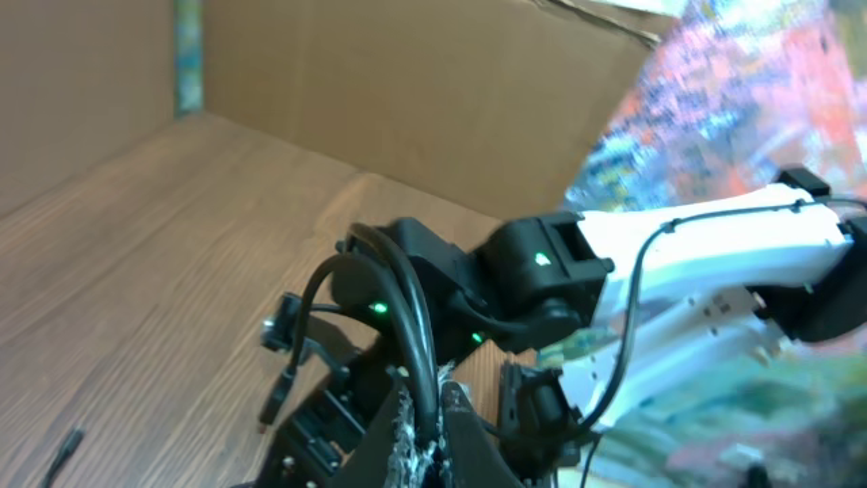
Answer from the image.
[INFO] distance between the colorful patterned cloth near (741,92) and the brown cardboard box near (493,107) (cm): 43.9
